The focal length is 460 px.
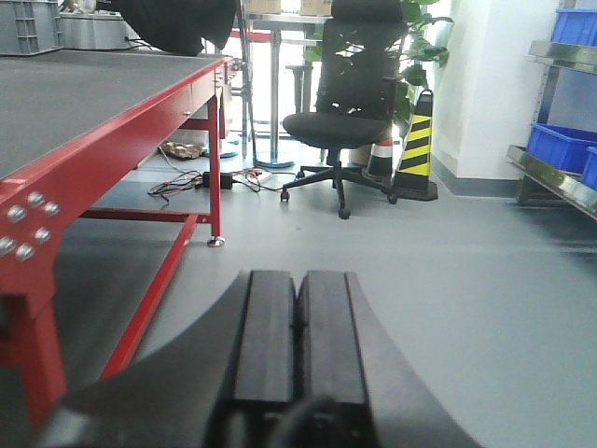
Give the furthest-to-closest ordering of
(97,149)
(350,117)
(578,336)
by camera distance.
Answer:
(350,117) > (578,336) > (97,149)

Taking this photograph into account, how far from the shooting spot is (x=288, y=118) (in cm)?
249.0

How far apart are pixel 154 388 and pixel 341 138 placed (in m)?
2.288

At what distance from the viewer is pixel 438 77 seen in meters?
3.176

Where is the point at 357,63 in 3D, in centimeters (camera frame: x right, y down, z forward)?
(41.0, -81.5, 270.9)

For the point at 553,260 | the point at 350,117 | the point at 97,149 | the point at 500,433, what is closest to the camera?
the point at 97,149

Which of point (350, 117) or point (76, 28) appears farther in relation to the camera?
point (350, 117)

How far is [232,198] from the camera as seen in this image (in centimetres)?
265.1

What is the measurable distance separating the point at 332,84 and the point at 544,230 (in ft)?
4.582

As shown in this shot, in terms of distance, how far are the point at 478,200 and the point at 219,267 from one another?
5.343 feet

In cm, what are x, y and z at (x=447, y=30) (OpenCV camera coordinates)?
(105.2, -113.3, 306.2)

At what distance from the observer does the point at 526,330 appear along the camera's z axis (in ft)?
5.094

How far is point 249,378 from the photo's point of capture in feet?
0.273

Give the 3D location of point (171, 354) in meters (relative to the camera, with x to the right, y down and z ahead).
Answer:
(-0.021, 0.028, 0.085)

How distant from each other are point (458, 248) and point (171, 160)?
2022mm

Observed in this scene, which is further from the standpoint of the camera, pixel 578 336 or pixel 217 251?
pixel 217 251

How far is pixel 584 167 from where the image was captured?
7.017ft

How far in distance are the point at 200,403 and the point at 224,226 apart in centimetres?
223.8

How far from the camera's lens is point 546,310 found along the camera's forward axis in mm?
1664

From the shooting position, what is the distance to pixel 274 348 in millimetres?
91

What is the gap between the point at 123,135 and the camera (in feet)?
2.819

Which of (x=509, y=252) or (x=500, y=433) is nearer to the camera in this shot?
(x=500, y=433)

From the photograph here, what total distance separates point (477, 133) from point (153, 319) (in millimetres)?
2075
